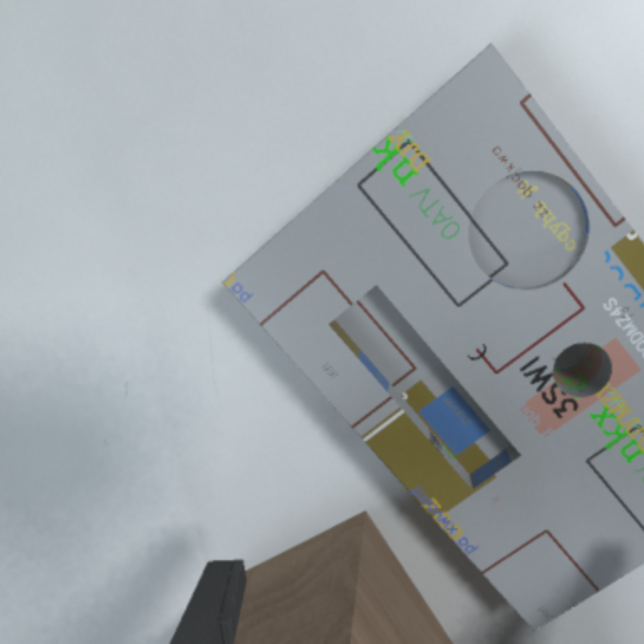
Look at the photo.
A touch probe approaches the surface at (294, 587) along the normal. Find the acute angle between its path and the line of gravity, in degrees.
90
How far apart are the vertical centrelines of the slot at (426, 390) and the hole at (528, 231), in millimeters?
50
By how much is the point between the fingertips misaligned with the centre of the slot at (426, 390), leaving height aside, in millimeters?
35
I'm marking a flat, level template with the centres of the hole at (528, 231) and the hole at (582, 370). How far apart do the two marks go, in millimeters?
40
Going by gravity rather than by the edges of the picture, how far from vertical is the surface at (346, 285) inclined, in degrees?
90
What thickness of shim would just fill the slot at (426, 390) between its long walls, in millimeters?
17
